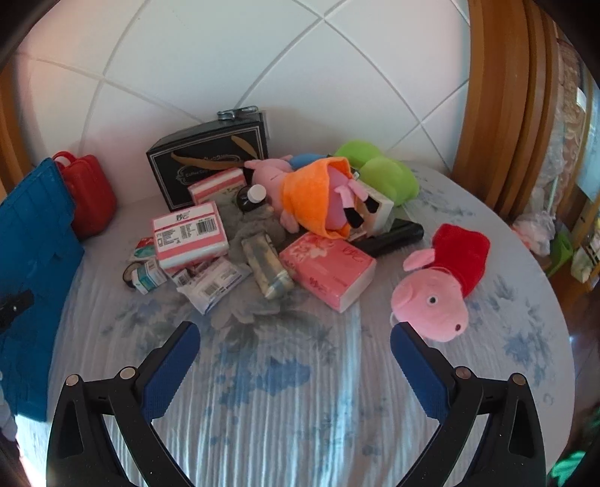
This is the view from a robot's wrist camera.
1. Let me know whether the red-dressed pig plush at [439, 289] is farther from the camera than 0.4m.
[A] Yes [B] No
B
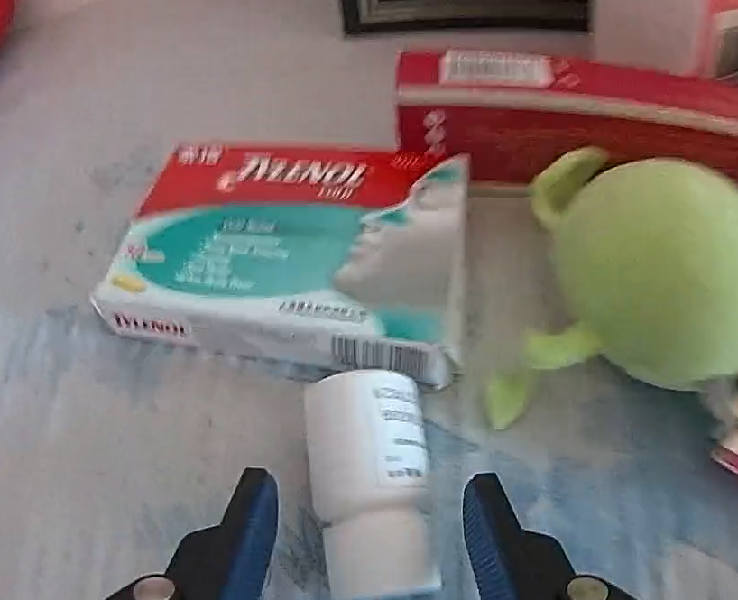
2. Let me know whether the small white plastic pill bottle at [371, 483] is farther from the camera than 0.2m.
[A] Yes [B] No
B
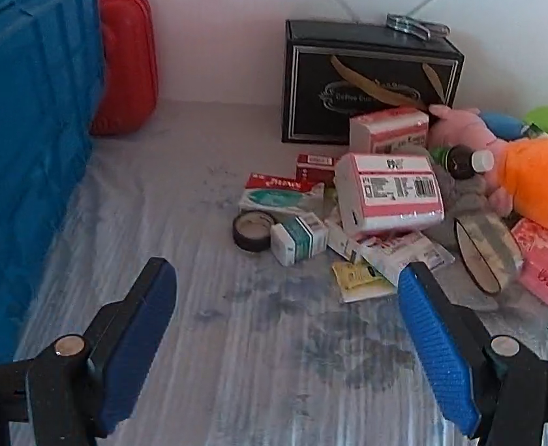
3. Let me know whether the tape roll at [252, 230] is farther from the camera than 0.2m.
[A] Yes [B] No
A
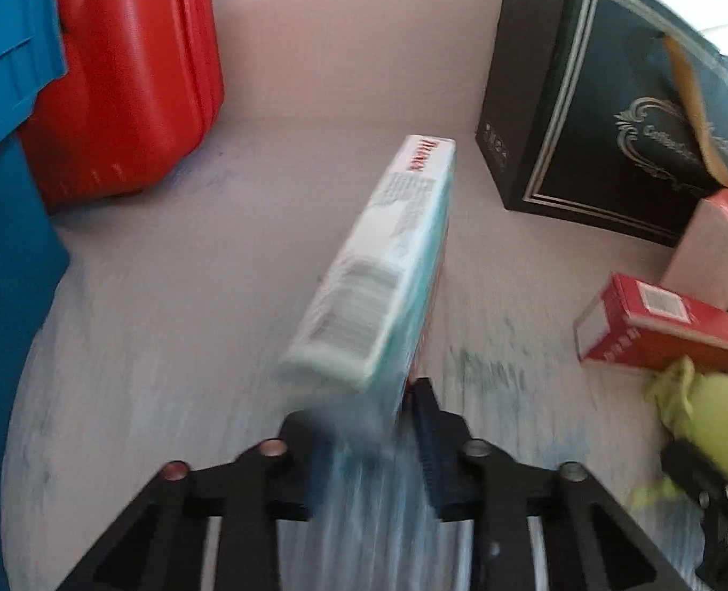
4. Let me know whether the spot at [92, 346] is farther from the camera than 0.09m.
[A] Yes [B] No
A
